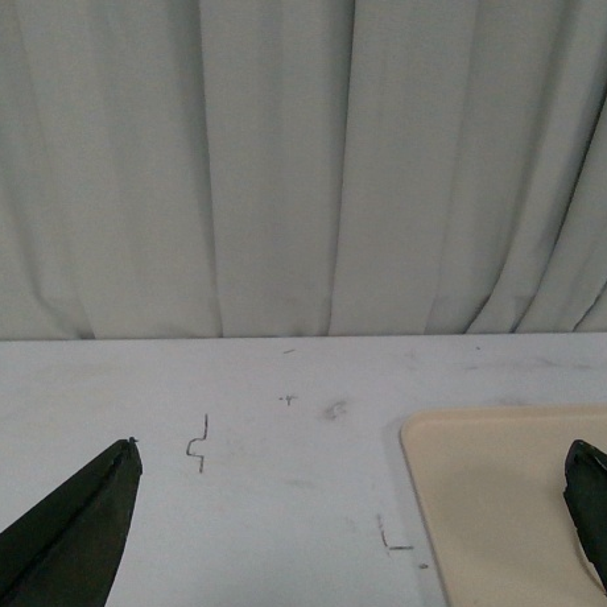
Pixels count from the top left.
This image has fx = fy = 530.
Gripper needs to go left or right to reach the plate located at [492, 488]? -> right
By how much should the gripper move forward to bring its tips level with the plate located at [492, 488], in mm? A rough figure will do. Don't use digits. -> two hundred twelve millimetres
